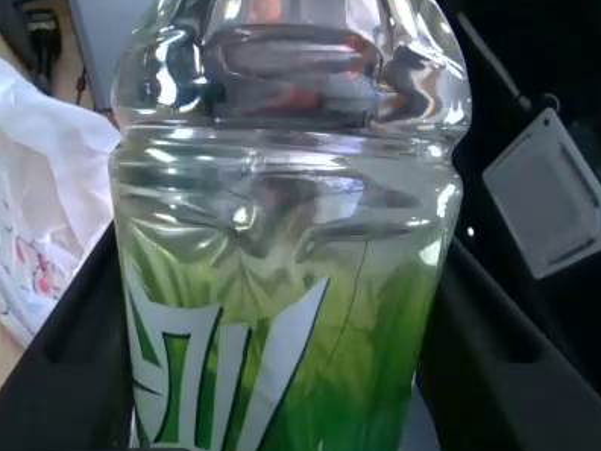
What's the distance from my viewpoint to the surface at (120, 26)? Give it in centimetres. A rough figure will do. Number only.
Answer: 80
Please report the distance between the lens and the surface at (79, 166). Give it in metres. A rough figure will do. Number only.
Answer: 0.61
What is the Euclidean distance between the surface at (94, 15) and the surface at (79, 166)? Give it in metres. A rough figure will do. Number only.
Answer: 0.33
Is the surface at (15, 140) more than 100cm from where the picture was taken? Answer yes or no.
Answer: No
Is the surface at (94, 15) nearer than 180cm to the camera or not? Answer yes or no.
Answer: Yes
